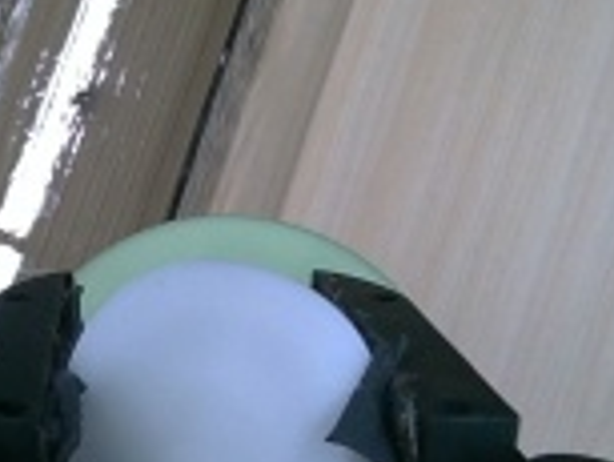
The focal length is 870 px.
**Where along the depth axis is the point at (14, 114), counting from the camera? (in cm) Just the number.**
42.0

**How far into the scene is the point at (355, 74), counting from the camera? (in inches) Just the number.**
16.8

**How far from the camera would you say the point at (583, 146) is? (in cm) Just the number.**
42.2

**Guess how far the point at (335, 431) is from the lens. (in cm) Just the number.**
9.3

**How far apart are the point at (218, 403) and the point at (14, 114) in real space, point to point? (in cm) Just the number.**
36.3

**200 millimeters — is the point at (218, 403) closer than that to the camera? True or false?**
true

